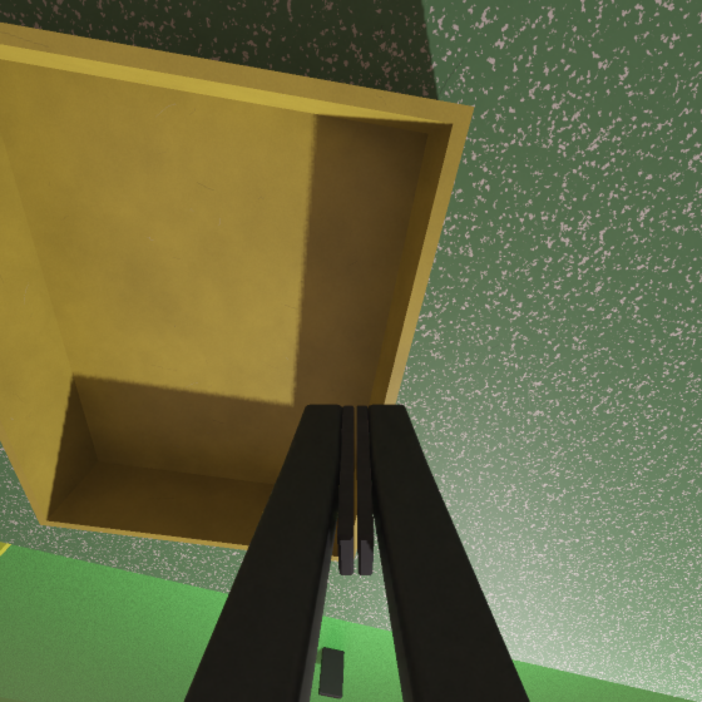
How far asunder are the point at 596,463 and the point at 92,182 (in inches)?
16.11

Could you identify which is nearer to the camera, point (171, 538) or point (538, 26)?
point (538, 26)

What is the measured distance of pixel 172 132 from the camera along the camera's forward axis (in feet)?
0.595

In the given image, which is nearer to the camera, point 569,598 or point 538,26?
point 538,26

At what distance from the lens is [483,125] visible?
0.582 ft

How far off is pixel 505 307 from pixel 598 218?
6.8 cm

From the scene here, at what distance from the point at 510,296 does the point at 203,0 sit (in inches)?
8.68

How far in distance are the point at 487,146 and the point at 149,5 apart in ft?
0.571

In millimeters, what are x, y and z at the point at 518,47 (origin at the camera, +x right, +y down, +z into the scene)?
(79, -143, 162)

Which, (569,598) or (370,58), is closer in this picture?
(370,58)

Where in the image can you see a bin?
(199, 273)

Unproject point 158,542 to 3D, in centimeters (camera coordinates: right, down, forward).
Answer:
(-20.4, 20.3, 36.7)

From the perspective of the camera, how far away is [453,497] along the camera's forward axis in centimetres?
31.5

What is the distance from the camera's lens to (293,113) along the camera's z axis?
6.90 inches

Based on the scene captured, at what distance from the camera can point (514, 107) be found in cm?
17.3

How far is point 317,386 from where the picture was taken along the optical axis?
25.7 cm

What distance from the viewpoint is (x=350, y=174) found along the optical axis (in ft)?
0.616

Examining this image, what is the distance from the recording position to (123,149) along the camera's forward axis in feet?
0.610
